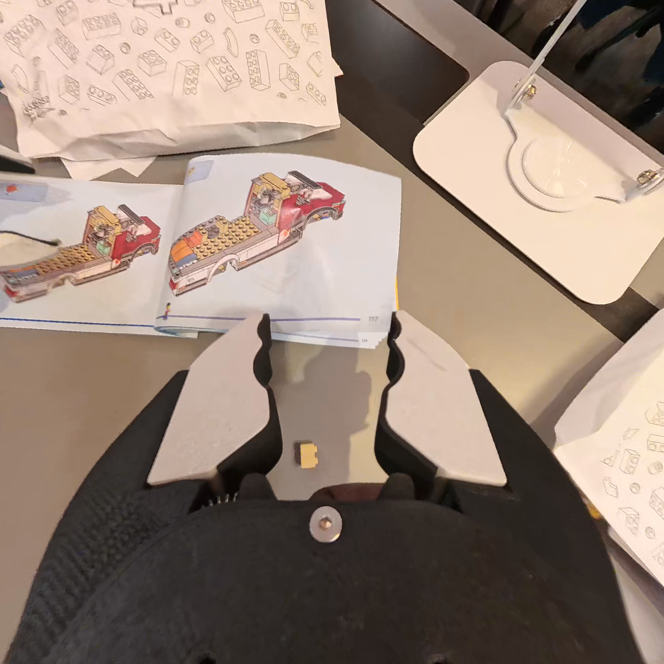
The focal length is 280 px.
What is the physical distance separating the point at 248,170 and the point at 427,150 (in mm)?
167

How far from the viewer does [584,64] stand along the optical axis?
1.36 meters

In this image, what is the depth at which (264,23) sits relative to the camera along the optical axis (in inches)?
8.55

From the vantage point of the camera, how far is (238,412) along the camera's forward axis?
2.99 inches

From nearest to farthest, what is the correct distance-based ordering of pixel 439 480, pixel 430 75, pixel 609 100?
pixel 439 480, pixel 430 75, pixel 609 100

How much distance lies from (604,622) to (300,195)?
20.1 cm

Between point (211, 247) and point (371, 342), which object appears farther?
point (371, 342)

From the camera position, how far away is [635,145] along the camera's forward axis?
0.893ft

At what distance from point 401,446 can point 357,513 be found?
0.070ft

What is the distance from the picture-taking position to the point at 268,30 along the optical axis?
8.60 inches

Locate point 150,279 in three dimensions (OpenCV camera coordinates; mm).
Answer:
(-141, -41, 217)

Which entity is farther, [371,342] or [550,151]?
[550,151]

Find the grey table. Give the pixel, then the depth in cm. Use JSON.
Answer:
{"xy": [108, 395], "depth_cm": 20.5}

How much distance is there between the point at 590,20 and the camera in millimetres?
1194

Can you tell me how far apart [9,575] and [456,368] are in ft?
0.99

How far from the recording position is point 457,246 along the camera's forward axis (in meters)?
0.24

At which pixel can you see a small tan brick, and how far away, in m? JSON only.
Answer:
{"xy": [306, 455], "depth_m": 0.199}

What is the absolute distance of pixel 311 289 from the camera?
0.17 m

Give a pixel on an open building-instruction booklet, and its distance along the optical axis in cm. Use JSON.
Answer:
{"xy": [287, 251], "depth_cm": 17.3}

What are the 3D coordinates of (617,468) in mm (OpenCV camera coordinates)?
(191, 91, 187)
